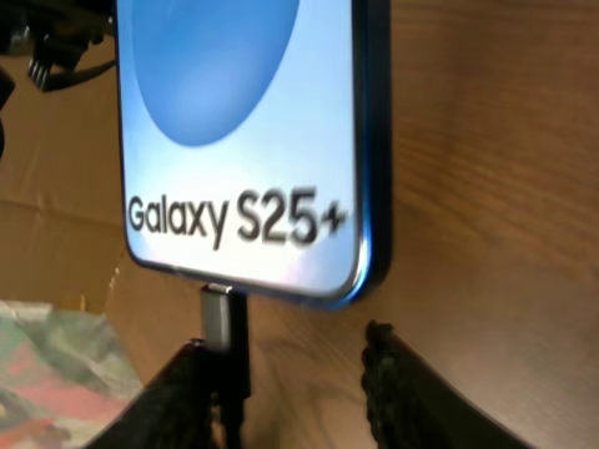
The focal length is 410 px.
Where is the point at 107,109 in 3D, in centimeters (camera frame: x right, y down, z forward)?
(-36.2, -21.8, 74.0)

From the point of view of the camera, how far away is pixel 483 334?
332 millimetres

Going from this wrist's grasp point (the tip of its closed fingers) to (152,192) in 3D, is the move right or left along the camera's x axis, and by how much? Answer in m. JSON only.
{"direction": "left", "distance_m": 0.027}

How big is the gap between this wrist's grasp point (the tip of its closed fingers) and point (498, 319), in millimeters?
287

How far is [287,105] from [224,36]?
21 millimetres

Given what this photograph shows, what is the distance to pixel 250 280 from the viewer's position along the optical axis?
72 mm

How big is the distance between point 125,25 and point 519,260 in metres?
0.33

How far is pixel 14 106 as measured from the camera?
2.128ft

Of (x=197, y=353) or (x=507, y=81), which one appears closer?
(x=197, y=353)

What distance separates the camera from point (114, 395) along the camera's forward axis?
990 millimetres

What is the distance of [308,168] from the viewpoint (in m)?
0.06

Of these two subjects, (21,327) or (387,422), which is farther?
(21,327)

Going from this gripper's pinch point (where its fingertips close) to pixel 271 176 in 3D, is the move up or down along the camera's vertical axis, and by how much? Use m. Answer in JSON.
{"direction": "up", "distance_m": 0.042}

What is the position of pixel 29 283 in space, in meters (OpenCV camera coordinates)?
(-0.536, 0.118, 0.768)

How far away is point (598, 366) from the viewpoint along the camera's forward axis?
11.01 inches

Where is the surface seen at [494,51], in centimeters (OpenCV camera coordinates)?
(17.8, -15.8, 37.8)

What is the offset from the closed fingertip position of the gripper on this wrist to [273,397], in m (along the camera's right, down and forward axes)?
(-0.024, 0.167, 0.377)

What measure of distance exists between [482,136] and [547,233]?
4.05 inches

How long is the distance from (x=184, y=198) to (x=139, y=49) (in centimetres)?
3.8

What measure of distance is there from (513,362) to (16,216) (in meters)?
0.80

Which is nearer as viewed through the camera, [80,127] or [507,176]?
[507,176]

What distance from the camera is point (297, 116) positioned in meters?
0.06

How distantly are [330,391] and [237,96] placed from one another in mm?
402

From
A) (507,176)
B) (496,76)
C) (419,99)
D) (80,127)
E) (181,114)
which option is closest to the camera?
(181,114)

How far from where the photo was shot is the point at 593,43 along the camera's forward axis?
32.5cm

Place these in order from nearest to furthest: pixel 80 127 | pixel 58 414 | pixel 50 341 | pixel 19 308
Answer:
pixel 80 127 → pixel 19 308 → pixel 50 341 → pixel 58 414

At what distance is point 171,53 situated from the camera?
8.2cm
